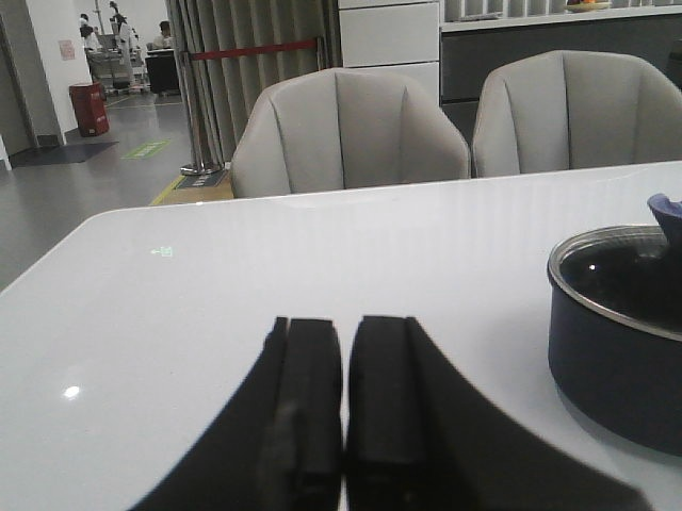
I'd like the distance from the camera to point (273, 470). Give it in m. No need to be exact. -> approximately 0.07 m
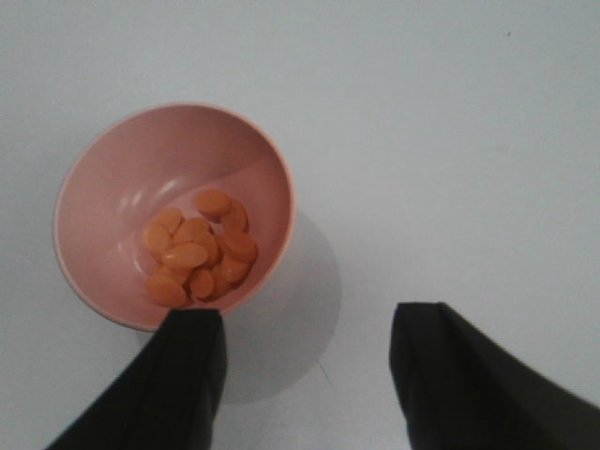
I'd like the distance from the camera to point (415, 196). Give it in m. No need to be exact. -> approximately 0.32 m
